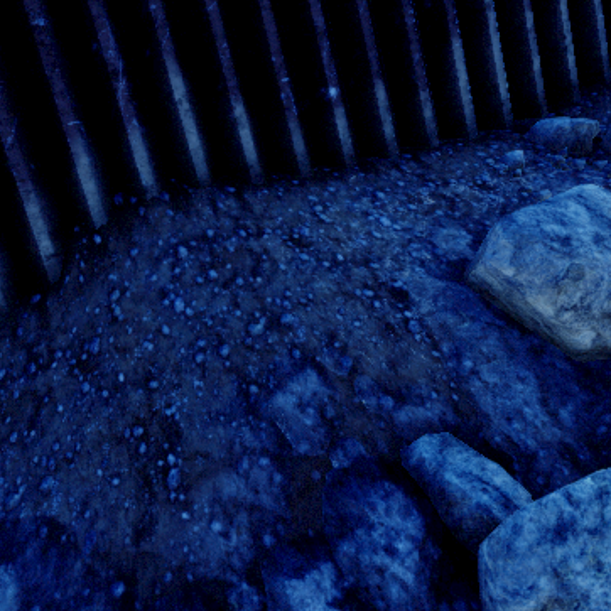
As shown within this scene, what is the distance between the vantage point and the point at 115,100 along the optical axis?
15.1 ft

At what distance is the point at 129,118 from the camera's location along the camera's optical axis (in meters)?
4.63

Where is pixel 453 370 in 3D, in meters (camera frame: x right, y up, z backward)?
(0.95, -0.45, -3.71)

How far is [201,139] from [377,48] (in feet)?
6.76

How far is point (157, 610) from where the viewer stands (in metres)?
2.77

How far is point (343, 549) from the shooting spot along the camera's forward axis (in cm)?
294

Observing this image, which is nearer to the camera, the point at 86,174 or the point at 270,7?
the point at 86,174

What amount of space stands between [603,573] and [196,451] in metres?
2.19

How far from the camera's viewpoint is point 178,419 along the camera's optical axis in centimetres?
351

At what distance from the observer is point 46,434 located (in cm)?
353

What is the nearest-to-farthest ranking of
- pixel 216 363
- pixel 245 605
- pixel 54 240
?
1. pixel 245 605
2. pixel 216 363
3. pixel 54 240

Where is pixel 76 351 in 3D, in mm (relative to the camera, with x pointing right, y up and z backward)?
(-1766, -361, -3940)

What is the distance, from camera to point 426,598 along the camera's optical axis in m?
2.78

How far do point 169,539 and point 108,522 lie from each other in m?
0.42

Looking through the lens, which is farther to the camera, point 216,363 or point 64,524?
point 216,363

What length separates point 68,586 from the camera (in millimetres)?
2878

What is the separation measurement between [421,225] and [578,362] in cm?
171

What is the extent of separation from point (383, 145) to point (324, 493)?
12.4 feet

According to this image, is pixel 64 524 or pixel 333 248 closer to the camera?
pixel 64 524

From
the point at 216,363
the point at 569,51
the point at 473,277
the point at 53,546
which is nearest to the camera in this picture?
the point at 53,546

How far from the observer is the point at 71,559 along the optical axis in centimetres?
298

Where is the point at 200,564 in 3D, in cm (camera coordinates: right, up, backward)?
(-61, -147, -291)

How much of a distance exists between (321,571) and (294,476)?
56 cm
